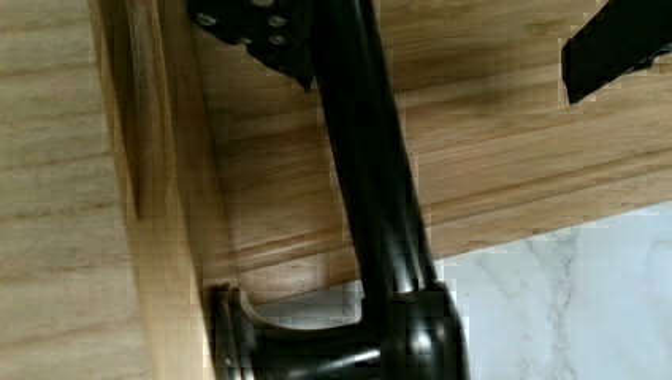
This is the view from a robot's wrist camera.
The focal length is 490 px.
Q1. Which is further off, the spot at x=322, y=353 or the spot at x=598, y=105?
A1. spot at x=598, y=105

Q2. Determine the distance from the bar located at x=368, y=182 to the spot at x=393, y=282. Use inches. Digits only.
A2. 1.1

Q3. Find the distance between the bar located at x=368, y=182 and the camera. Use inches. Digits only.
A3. 5.1

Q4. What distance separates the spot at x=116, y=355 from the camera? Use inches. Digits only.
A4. 7.7

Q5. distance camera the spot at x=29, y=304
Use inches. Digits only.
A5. 7.6

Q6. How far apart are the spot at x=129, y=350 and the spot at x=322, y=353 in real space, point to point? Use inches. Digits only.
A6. 4.5

